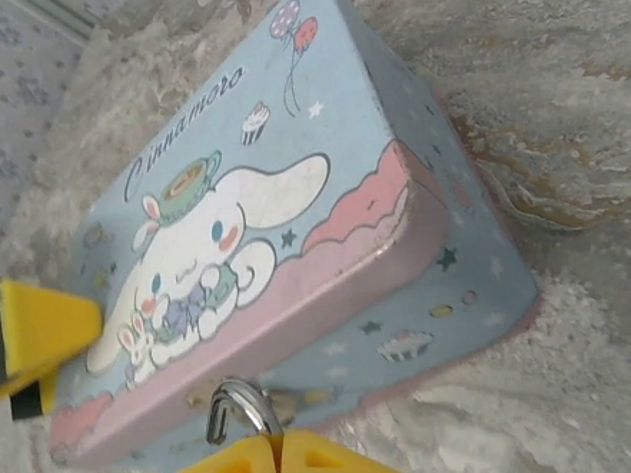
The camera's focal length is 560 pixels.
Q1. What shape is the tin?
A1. The tin is a rectangular box with rounded corners.

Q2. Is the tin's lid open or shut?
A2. Shut

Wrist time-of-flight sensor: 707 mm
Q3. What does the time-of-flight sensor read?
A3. The time-of-flight sensor reads 707 mm.

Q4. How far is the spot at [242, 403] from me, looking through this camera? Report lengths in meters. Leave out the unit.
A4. 0.096

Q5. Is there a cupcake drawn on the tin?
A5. Yes, there is a cupcake drawn on it.

